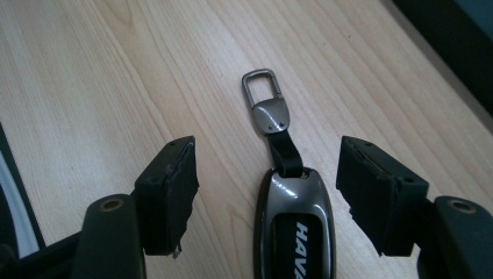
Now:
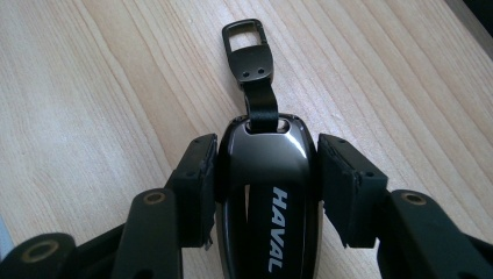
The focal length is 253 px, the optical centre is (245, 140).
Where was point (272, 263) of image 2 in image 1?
out of view
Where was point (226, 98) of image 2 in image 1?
[251, 141]
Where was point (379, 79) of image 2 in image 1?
[381, 127]
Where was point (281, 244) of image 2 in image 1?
[304, 273]
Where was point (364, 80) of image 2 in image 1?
[369, 128]
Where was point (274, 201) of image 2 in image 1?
[298, 234]
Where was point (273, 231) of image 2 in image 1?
[297, 261]
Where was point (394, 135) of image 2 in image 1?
hidden
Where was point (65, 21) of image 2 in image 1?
[112, 72]
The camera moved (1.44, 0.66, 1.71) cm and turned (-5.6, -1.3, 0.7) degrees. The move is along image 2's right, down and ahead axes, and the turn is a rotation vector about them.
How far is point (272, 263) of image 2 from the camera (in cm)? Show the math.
Match in image 1: out of view, so can't triangulate
Estimated depth ≈ 8.9 cm
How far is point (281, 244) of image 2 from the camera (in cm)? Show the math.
Match in image 1: (304, 273)
Lens distortion: small
Corrected for the turn = (304, 273) rotated by (5.6, 1.3, -0.7) degrees = (309, 243)
Parallax in x = 309 − 281 = 28 px
Pixels from centre = 309 − 245 = 64 px
Depth = (focal length × move right − pixels from centre × move ahead) / parallax = (253 × 1.44 − 64 × 1.71) / 28 = (364.32 − 109.44) / 28 = 254.88 / 28 = 9.1 cm
